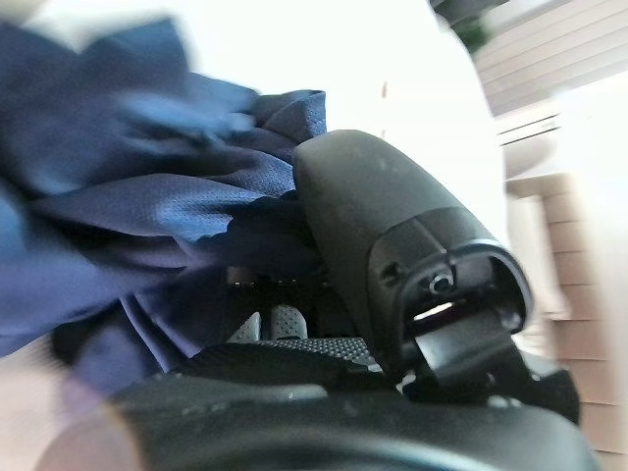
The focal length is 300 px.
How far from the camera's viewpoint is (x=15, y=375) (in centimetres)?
15.5

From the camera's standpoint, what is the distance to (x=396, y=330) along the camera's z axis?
5.7cm

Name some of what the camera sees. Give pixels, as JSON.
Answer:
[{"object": "blue cloth", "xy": [118, 177]}]

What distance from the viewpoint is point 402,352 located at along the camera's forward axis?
5.7 centimetres

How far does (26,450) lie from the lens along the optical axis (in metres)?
0.154

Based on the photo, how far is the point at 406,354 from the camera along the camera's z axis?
0.057 m
